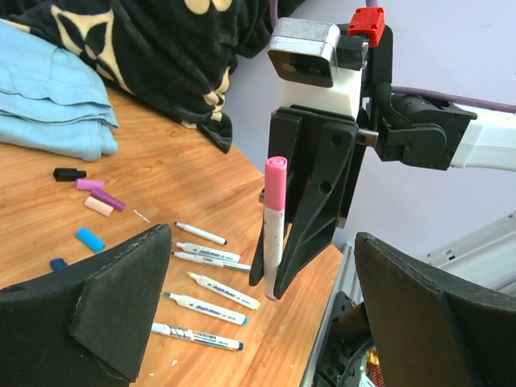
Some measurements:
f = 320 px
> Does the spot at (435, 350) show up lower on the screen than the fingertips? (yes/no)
Yes.
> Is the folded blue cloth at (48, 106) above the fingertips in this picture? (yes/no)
Yes.
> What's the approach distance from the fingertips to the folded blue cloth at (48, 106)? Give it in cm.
It's 25.5 cm.
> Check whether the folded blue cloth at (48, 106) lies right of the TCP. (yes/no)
no
